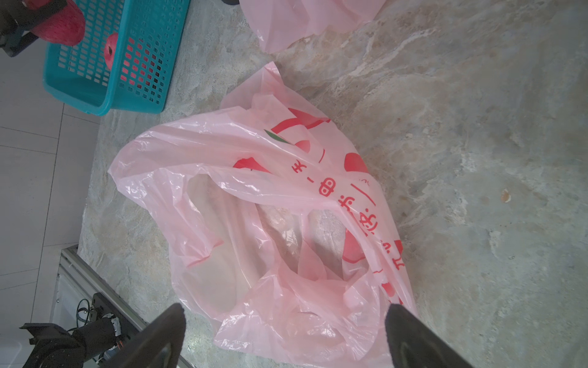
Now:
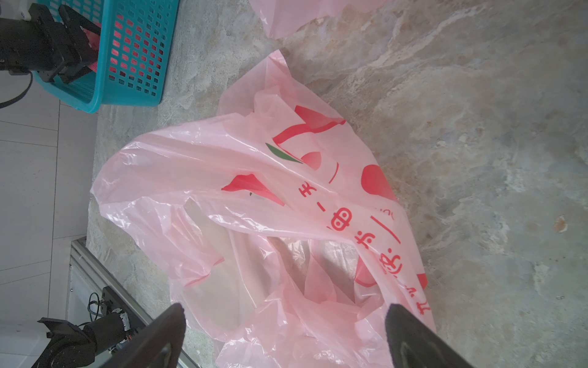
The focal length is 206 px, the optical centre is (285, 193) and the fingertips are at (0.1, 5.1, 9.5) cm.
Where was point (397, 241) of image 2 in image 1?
[373, 203]
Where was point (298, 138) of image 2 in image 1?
[291, 129]
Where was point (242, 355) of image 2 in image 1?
[240, 330]
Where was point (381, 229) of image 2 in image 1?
[359, 194]
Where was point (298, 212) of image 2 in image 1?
[291, 182]
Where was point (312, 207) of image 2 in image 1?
[303, 180]
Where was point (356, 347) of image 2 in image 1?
[345, 314]
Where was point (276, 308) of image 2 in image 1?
[272, 283]
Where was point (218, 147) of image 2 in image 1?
[223, 135]
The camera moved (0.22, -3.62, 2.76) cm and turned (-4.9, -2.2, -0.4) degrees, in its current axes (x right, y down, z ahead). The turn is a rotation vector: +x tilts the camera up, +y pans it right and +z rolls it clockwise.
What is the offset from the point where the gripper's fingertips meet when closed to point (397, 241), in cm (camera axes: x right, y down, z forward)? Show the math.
Match in image 1: (373, 203)
Lens distortion: small
Without the rotation = (373, 203) rotated by (4.9, 2.2, 0.4) degrees = (382, 186)
Disparity in y = 186 − 241 = -55 px
Pixels from centre = 186 − 193 = -7 px
Depth = (focal length × move down − pixels from centre × move ahead) ÷ disparity = (206 × (-3.62) − (-7) × 2.76) ÷ (-55) = (-745.72 − (-19.32)) ÷ (-55) = -726.4 ÷ (-55) = 13.2 cm
Right of the camera ≈ 7.2 cm
Down from the camera ≈ 2.9 cm
Offset = (right, down, depth) − fingertips = (7.2, 2.9, 13.2) − (0.1, 5.1, 9.5) = (7.1, -2.2, 3.7) cm
Would the fingertips close on that exact spot? no
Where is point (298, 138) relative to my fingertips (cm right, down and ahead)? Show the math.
Match in image 1: (291, 129)
Lens distortion: small
Without the rotation = (291, 129) rotated by (4.9, 2.2, 0.4) degrees = (300, 109)
Disparity in y = 109 − 138 = -29 px
Pixels from centre = 109 − 193 = -84 px
Depth = (focal length × move down − pixels from centre × move ahead) ÷ disparity = (206 × (-3.62) − (-84) × 2.76) ÷ (-29) = (-745.72 − (-231.84)) ÷ (-29) = -513.88 ÷ (-29) = 17.7 cm
Right of the camera ≈ 1.1 cm
Down from the camera ≈ -4.4 cm
Offset = (right, down, depth) − fingertips = (1.1, -4.4, 17.7) − (0.1, 5.1, 9.5) = (1.0, -9.5, 8.2) cm
Would the fingertips close on that exact spot? no
